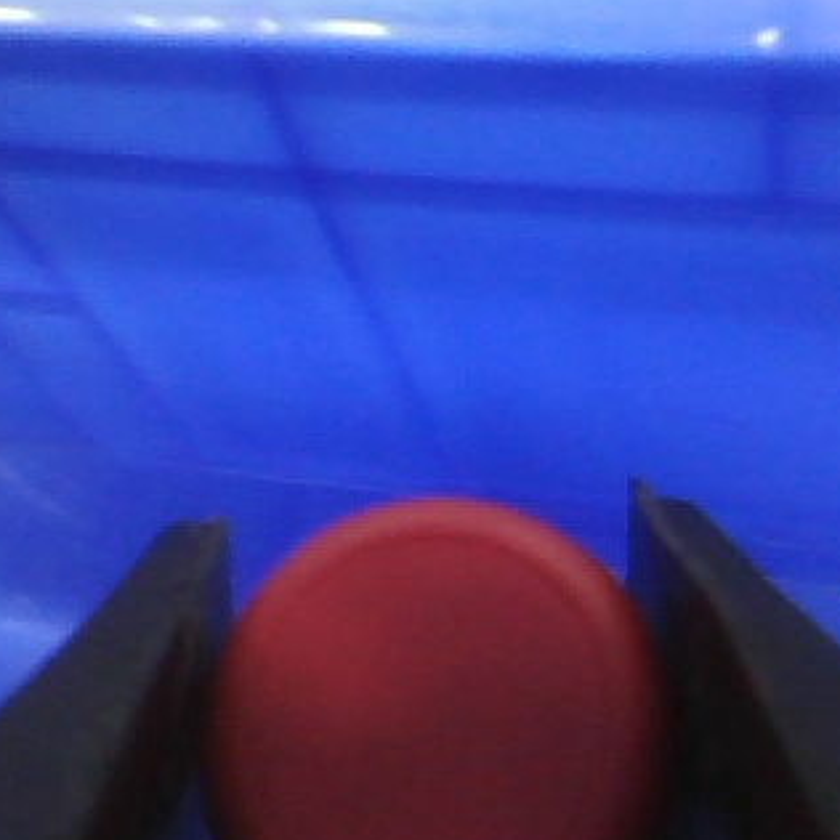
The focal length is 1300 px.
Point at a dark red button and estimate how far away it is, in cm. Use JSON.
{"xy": [439, 740], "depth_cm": 9.3}
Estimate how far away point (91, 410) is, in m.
0.279
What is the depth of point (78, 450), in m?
0.302
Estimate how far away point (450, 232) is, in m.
0.186
